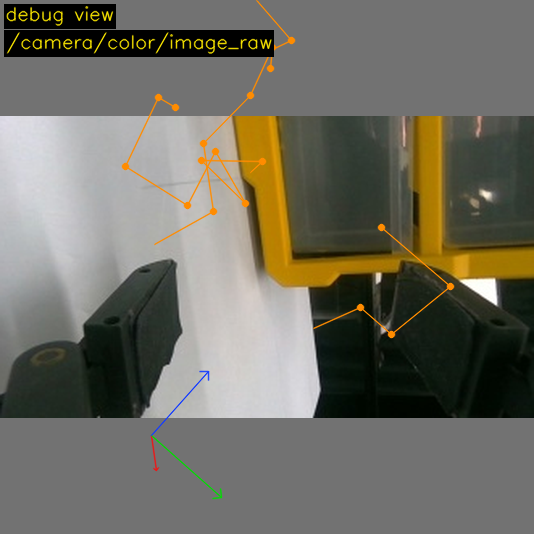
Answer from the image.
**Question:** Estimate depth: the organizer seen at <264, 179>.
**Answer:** 227 mm.

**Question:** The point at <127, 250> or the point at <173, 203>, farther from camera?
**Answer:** The point at <173, 203>.

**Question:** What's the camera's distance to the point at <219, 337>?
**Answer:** 192 mm.

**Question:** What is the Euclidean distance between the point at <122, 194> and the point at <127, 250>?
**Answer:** 20 mm.

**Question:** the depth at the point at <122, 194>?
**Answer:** 124 mm.

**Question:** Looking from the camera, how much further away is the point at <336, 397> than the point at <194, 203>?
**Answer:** 1092 mm.

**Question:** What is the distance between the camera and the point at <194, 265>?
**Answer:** 170 mm.

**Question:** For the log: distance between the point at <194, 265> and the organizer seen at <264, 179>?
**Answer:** 86 mm.

